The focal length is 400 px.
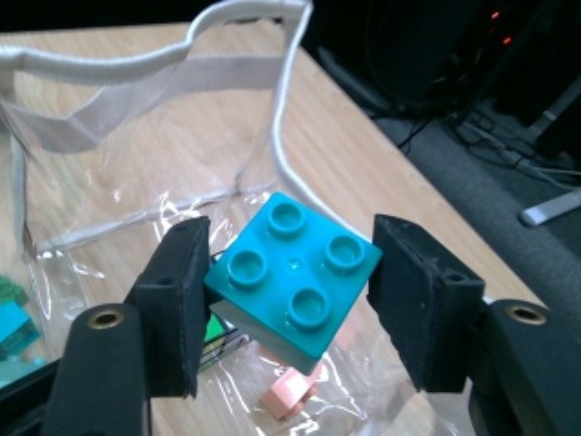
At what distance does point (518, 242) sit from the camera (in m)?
1.491

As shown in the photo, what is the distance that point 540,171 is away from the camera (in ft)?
5.909

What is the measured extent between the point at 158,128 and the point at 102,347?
0.401 meters

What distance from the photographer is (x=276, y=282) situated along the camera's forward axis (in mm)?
87

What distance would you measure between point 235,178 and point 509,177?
164.5 centimetres

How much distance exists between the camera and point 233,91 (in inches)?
19.51

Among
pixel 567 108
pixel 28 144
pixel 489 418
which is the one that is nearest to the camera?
pixel 489 418

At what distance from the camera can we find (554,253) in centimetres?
150.8

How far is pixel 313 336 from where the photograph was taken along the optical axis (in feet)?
0.268

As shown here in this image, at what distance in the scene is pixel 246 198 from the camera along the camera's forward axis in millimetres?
393

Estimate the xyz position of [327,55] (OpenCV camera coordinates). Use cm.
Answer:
(15.8, -70.6, 173.1)

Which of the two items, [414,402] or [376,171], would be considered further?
[376,171]

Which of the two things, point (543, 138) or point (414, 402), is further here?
point (543, 138)

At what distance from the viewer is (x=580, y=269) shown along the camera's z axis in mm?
1490

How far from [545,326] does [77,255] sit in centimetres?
32.4

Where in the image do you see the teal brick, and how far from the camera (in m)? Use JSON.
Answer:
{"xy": [293, 273], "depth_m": 0.088}

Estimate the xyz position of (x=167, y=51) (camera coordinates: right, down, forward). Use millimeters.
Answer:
(-54, -73, 170)

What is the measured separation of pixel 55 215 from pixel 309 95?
35.0 cm
